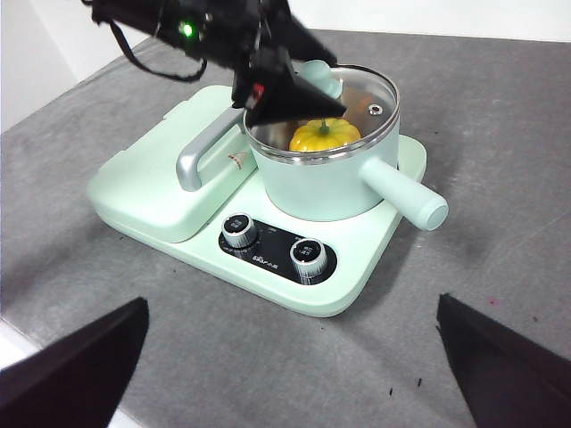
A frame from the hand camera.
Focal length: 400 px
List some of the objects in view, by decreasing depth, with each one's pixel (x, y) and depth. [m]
1. yellow toy pumpkin: [329, 133]; 0.418 m
2. mint green electric stove: [227, 227]; 0.412 m
3. mint green pot: [348, 181]; 0.381 m

